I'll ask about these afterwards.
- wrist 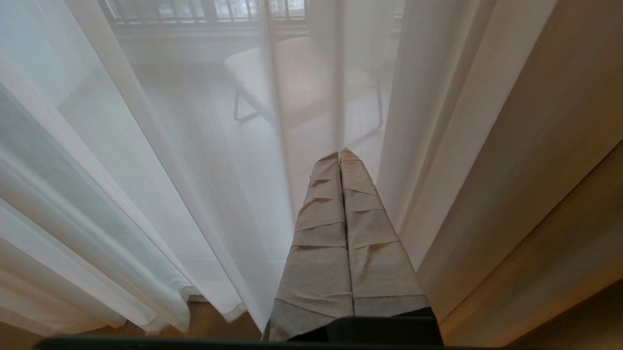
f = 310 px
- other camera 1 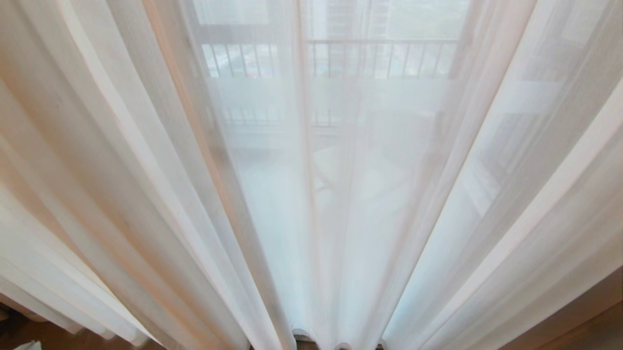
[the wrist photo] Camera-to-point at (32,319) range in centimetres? 96.8 cm
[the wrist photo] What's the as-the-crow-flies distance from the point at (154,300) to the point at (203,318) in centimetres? 23.0 cm
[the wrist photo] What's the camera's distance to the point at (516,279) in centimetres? 49.3 cm
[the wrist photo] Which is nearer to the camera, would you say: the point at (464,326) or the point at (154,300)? the point at (464,326)
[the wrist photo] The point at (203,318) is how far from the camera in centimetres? 111.5 cm
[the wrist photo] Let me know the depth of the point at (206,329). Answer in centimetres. 107.2 cm
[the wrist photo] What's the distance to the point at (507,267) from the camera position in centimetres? 50.2 cm
